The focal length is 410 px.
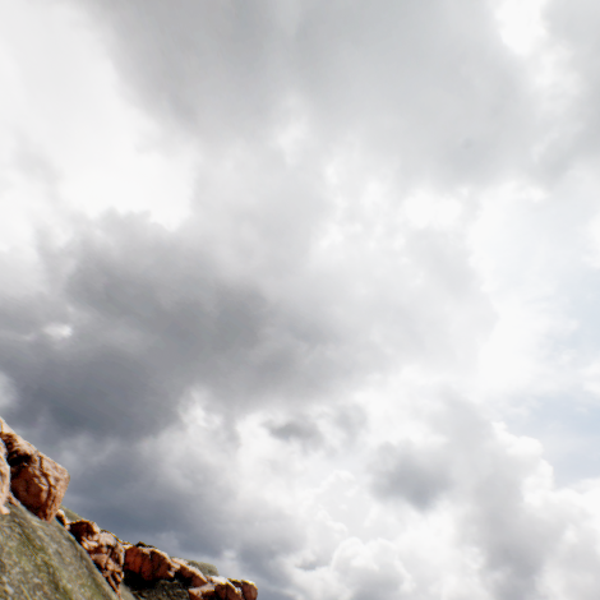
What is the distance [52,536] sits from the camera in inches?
1891

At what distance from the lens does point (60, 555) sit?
45.7m

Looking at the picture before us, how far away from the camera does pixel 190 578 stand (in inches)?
2797

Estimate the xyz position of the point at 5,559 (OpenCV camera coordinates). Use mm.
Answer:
(-24672, 22146, 36709)

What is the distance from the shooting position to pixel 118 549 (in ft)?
205

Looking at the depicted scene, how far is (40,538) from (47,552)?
2130mm

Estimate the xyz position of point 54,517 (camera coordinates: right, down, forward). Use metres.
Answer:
(-31.45, 28.39, 55.69)

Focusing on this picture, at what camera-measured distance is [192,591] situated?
224 ft

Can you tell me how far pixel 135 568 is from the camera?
68.2m

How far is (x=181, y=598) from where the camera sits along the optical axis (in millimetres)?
66367

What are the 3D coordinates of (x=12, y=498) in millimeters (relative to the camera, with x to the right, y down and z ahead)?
(-31028, 21776, 47237)

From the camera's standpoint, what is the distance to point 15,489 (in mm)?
49526

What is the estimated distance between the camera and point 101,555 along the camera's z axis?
5464 cm
